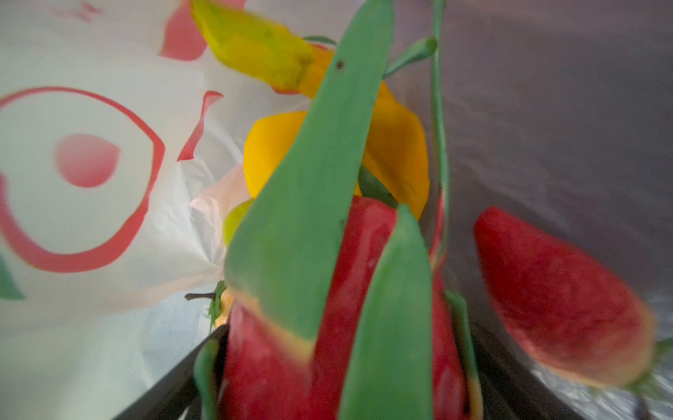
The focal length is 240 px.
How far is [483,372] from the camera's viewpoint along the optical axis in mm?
78

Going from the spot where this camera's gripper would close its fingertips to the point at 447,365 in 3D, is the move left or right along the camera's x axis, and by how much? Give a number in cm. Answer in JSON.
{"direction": "right", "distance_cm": 3.1}

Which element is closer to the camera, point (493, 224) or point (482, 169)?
point (493, 224)

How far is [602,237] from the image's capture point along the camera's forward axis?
11.1 cm

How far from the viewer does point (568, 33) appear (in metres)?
0.116

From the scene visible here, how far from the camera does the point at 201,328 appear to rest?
239mm

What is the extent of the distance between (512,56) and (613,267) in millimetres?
111

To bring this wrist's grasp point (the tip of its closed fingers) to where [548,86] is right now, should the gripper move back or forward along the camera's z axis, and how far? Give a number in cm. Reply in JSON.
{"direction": "forward", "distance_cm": 2.7}

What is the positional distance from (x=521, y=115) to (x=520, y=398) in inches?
4.93

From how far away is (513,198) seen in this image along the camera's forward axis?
0.133 metres

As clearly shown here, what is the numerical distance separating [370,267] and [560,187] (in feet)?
0.378

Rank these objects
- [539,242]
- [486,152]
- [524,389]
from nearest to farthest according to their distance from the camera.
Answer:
[524,389], [539,242], [486,152]

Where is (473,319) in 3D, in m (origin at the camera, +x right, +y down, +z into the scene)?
(0.081, 0.068, 0.149)

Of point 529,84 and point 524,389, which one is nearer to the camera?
point 524,389

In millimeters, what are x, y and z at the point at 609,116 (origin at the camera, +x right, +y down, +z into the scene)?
(121, -38, 108)

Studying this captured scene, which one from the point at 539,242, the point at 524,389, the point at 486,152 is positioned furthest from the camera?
the point at 486,152

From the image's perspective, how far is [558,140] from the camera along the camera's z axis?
0.120m

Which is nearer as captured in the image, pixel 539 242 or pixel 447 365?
pixel 447 365

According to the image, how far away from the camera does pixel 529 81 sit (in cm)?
12.6

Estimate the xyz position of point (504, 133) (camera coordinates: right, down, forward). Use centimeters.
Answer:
(9.1, -3.8, 13.5)

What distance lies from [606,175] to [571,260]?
4.5 centimetres

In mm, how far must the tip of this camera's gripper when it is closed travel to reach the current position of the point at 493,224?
91

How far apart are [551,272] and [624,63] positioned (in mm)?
93

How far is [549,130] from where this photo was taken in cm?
12.2

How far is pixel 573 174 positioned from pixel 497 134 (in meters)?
0.040

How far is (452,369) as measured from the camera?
0.069 meters

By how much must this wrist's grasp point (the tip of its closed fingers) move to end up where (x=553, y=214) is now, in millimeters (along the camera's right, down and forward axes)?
(109, -45, 28)
